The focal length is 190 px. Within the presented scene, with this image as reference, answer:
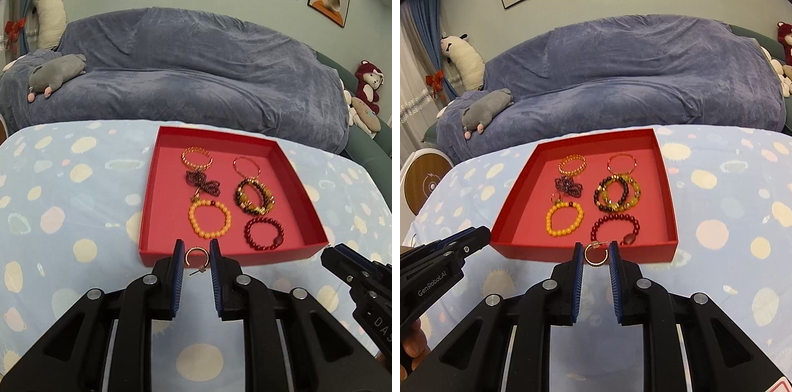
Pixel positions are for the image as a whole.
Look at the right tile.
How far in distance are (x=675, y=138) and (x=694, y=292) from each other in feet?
1.038

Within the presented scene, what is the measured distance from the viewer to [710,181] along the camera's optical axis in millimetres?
271

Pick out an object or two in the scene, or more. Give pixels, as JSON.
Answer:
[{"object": "red tray", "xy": [665, 188]}]

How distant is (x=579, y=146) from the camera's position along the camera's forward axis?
376mm

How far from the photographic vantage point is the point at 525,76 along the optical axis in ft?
3.863

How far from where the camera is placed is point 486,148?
3.204ft

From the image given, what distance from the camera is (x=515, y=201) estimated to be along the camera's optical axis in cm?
29.7

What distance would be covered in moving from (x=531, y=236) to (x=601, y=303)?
150mm

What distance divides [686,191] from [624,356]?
0.798 feet

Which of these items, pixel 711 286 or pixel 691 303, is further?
pixel 711 286

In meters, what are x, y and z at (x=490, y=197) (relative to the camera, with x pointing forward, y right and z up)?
(0.377, -0.240, -0.002)

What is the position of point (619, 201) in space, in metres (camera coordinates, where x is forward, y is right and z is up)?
(0.268, 0.034, -0.008)

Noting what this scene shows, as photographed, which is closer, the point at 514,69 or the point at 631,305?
the point at 631,305

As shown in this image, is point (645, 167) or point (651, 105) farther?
point (651, 105)

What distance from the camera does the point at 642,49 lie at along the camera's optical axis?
89.2 centimetres

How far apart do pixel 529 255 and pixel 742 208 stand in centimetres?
31.7

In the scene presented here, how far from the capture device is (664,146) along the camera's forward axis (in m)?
0.360

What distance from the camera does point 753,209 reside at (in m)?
0.212
